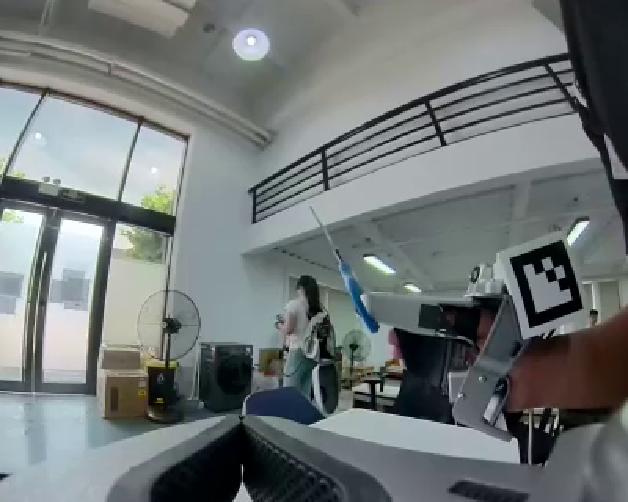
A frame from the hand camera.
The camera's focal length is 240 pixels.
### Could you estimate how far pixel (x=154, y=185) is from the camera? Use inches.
Estimated at 130.5 in.

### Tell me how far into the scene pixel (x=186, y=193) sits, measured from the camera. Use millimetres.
That's 3498 mm.

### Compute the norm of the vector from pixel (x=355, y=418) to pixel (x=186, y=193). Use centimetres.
Close to 385.0 cm.

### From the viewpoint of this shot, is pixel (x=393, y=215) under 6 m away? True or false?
True.

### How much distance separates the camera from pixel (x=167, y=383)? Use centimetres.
The depth is 220.5 cm.

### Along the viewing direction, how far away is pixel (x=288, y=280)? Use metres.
About 5.054 m from the camera.

